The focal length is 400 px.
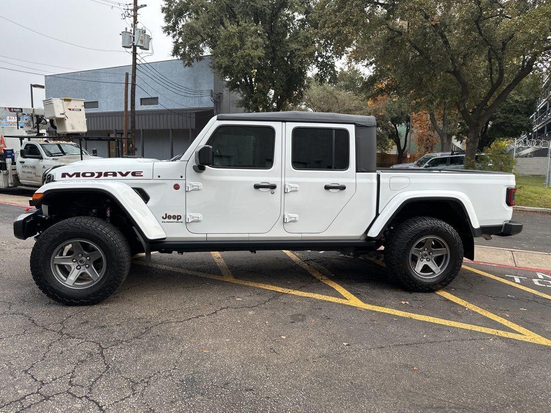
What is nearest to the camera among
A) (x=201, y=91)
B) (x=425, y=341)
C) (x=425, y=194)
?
(x=425, y=341)

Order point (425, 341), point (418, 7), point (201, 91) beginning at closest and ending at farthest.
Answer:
point (425, 341) → point (418, 7) → point (201, 91)

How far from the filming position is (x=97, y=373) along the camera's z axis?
9.68 feet

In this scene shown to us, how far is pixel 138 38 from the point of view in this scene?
72.0 feet

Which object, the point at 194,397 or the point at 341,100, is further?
the point at 341,100

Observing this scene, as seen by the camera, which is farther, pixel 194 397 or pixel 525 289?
pixel 525 289

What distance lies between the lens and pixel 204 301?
172 inches

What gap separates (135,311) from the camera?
13.4 feet

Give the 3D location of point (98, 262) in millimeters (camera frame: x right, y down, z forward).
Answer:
(-1956, 626, 4491)

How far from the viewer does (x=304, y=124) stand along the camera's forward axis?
443 centimetres

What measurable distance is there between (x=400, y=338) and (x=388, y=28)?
39.9ft

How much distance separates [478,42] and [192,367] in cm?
1405

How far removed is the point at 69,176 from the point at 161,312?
1689mm

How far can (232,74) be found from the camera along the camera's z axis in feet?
67.7

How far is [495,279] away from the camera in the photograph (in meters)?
5.43

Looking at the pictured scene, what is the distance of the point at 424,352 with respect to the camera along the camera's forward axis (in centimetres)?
336

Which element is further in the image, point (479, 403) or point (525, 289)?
point (525, 289)

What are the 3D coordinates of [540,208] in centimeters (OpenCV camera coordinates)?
(815, 8, 1237)

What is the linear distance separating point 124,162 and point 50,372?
220 centimetres

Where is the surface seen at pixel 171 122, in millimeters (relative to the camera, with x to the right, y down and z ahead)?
(-7297, -5903, 28463)

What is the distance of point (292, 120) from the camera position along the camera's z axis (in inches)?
174

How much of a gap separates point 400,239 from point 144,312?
2.86m

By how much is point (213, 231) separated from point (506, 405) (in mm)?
2964
